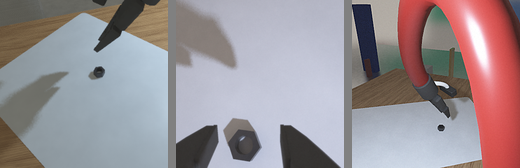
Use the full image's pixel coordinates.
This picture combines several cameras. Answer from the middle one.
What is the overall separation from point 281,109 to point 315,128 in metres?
0.036

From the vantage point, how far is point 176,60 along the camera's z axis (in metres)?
0.222

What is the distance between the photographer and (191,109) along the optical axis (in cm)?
20.1

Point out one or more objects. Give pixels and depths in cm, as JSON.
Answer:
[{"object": "nut", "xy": [235, 146], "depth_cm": 17.3}]

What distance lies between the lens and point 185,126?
19.6 centimetres

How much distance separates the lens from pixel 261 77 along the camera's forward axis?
0.664 feet

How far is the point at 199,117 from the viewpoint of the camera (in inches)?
7.76

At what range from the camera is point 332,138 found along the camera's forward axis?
6.88 inches

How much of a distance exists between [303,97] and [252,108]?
0.053 meters

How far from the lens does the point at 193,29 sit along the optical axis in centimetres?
23.3

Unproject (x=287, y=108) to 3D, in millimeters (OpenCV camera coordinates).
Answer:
(27, 25, 189)

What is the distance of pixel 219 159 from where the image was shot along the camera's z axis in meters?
0.182

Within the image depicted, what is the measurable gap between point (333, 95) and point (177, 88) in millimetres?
165

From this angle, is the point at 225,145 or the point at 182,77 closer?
the point at 225,145

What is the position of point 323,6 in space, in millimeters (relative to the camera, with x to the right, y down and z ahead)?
(74, -91, 221)

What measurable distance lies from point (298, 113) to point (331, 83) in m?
0.046

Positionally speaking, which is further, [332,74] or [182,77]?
[182,77]
